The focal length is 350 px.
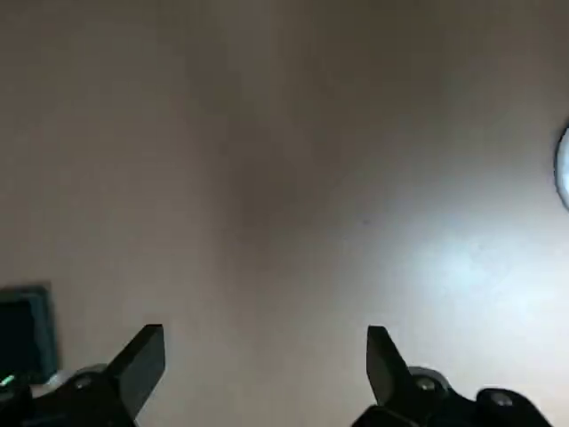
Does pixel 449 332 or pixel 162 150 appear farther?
pixel 449 332

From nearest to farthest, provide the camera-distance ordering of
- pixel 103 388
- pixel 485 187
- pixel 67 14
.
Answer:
pixel 103 388, pixel 67 14, pixel 485 187

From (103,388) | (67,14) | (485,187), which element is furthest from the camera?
(485,187)

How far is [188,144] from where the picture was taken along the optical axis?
0.315 meters

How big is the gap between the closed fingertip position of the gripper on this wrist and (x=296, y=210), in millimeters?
182

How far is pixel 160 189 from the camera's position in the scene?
31.5 cm

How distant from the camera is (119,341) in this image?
0.318m

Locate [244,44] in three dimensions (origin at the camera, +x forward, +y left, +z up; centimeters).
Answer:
(31.6, 3.8, 16.1)

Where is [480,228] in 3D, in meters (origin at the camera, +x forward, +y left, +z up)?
(0.346, -0.196, -0.010)

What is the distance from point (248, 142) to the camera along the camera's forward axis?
0.320 m

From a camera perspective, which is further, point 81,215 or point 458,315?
point 458,315

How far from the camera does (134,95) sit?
0.309 m

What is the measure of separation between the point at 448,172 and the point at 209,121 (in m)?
0.237

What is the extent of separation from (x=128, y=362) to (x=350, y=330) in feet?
0.861

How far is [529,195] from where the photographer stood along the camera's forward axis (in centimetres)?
34.9

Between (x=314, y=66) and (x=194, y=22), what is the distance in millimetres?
116

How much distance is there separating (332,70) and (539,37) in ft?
0.705

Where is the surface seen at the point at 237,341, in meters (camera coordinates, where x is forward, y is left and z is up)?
(0.328, 0.046, -0.117)

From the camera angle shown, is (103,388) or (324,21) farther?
(324,21)

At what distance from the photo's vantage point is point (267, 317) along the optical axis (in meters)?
0.329

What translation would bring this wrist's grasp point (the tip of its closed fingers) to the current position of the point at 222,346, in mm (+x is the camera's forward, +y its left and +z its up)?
(170, 52, -71)

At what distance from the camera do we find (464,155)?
0.342 m

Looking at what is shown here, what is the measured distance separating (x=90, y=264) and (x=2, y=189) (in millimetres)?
100

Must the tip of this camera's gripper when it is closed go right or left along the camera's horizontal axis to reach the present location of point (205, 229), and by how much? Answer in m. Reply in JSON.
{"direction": "left", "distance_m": 0.066}

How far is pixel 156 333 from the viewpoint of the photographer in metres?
0.132

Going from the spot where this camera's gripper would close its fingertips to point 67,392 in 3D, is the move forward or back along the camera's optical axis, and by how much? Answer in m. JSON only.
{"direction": "back", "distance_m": 0.064}

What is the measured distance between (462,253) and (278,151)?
210 mm
